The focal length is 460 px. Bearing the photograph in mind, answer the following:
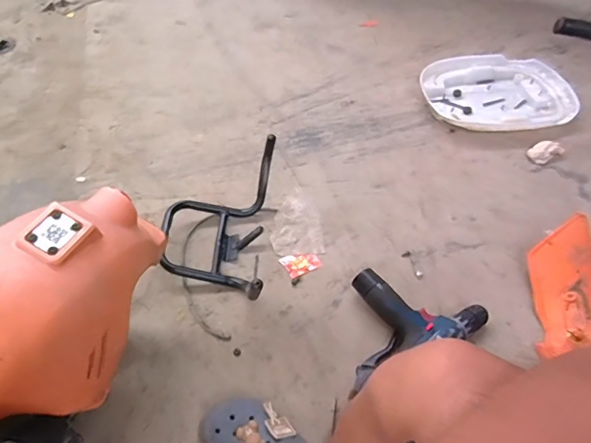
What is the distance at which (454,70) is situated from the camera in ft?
4.02

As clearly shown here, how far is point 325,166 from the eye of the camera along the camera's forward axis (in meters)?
1.06

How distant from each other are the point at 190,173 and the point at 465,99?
712 mm

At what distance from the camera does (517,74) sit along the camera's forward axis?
124.6cm

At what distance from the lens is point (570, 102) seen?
1.19 meters

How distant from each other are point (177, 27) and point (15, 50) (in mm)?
491

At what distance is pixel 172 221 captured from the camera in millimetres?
903

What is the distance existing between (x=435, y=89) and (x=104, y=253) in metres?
0.97

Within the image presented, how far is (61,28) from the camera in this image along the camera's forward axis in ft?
4.59

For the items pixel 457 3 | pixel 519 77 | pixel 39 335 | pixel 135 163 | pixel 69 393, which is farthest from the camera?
pixel 457 3

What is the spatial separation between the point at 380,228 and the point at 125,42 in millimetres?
964

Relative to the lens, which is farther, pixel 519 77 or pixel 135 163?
pixel 519 77

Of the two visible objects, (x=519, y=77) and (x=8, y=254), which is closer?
(x=8, y=254)

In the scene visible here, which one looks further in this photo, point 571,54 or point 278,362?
point 571,54

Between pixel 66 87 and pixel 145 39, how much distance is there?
0.29 metres

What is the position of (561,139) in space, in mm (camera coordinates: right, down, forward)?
(613, -190, 1123)

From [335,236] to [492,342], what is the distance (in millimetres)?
331

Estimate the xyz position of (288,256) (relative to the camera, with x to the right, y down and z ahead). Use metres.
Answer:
(-0.015, 0.069, 0.906)

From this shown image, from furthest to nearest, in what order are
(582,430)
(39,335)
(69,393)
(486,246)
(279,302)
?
(486,246) > (279,302) > (69,393) > (39,335) > (582,430)

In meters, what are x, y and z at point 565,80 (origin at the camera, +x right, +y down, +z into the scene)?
(0.682, -0.360, 1.231)

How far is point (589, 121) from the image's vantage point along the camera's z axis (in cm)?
116.0

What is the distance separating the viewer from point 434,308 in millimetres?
859

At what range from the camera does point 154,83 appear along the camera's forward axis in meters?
1.24
